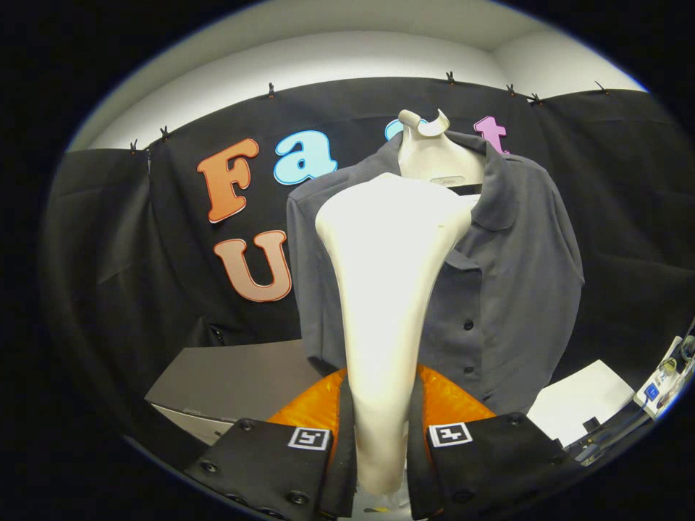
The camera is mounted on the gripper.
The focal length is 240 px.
Range to the surface at <508, 325>, in mm? It's 289 millimeters away.
Tell which is farther away: the surface at <536, 256> or the surface at <189, 181>. The surface at <189, 181> is the farther one.
does the surface at <478, 200> exceed 600 millimeters in distance from the camera
Answer yes or no. No.
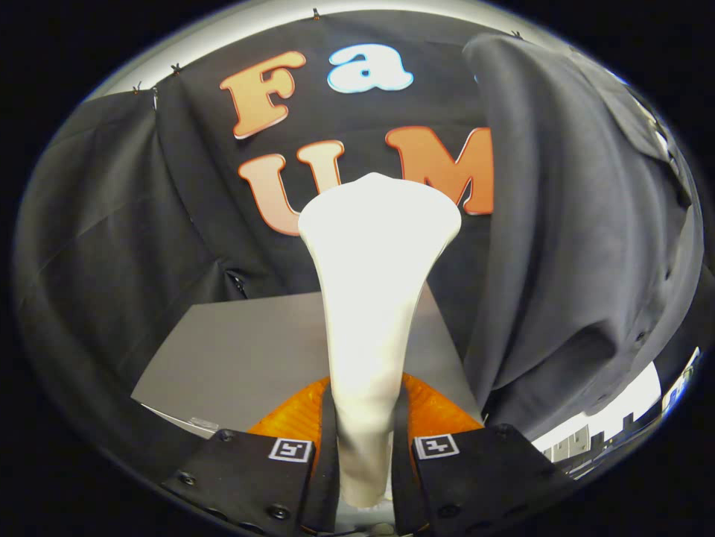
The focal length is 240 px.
Range to the surface at <411, 118>, in mm? It's 568 millimeters away.
Tell which is farther away: the surface at <388, 356> or the surface at <449, 183>. The surface at <449, 183> is the farther one.
does the surface at <385, 136> exceed 400 millimeters in distance from the camera
Answer yes or no. Yes.
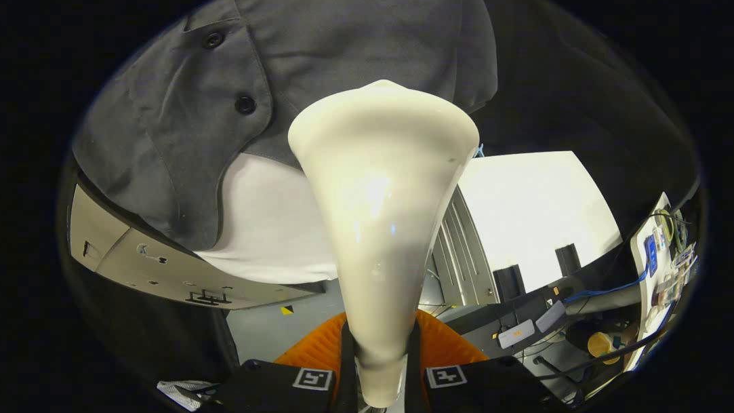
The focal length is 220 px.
Range to the surface at <219, 213>, in mm? It's 208 millimeters away.
Tell which is farther away: the surface at <381, 270> or the surface at <555, 293>. The surface at <555, 293> is the farther one.
does the surface at <252, 140> exceed 90 millimeters in distance from the camera
Answer yes or no. Yes.
